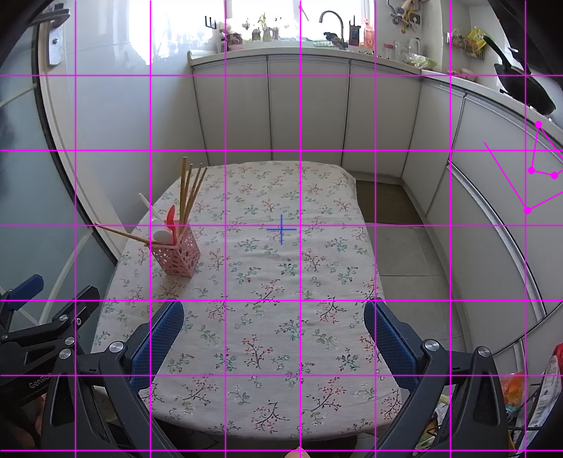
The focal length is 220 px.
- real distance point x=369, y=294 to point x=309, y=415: 25 cm.
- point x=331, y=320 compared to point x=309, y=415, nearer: Point x=309, y=415.
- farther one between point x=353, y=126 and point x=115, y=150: Point x=353, y=126.
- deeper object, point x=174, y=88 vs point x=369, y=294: Point x=174, y=88.
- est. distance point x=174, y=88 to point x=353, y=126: 91 cm.
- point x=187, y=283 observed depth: 41 cm.
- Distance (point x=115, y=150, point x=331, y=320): 76 cm.
